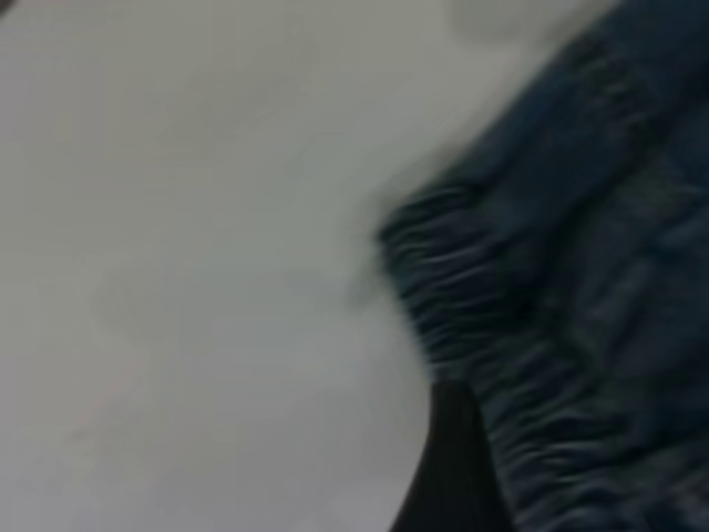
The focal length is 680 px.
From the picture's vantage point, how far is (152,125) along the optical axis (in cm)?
38.9

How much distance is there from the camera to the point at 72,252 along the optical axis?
1.353ft

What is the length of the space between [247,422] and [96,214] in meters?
0.152

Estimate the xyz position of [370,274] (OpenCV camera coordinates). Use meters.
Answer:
(0.005, 0.000, 0.367)

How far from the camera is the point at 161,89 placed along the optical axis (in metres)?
0.385

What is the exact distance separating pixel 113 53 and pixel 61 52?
3.4 cm

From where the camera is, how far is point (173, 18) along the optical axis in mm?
378

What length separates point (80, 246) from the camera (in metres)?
0.411

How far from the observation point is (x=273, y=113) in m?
0.370

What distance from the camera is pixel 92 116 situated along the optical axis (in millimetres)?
398

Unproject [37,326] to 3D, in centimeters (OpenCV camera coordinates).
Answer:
(-20.2, 3.3, 42.6)

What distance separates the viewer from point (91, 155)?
0.401 metres

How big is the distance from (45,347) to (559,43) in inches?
13.59

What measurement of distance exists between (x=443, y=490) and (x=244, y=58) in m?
0.324
